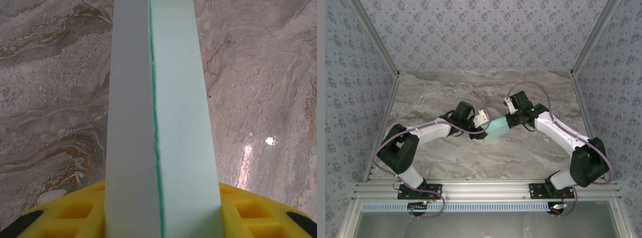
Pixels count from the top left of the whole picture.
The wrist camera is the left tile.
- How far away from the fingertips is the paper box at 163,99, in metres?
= 0.047
